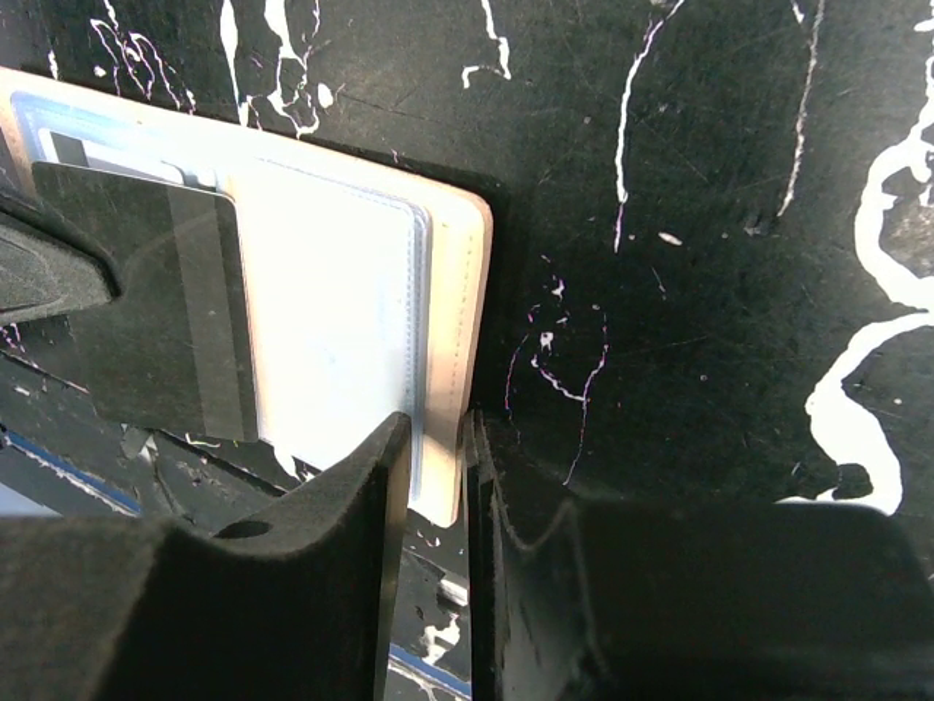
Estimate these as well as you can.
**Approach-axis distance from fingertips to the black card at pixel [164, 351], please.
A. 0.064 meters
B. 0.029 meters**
B

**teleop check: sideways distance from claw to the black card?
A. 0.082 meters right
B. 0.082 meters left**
B

